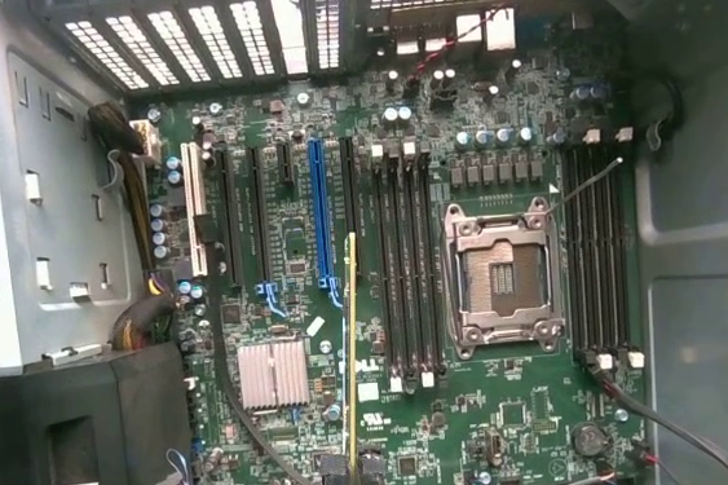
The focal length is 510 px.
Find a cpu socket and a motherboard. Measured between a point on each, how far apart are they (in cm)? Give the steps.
Cpu socket: pixel (502, 258), depth ≈ 33.4 cm
Motherboard: pixel (476, 171), depth ≈ 32.9 cm
Gap across the image ≈ 5.9 cm
Depth gap = 33.4 - 32.9 = 0.5 cm
Total distance = √(gap across the image² + depth gap²) = √(5.9² + 0.5²) = 5.9 cm
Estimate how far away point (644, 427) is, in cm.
34.3
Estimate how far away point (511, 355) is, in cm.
34.2
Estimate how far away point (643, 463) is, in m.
0.339
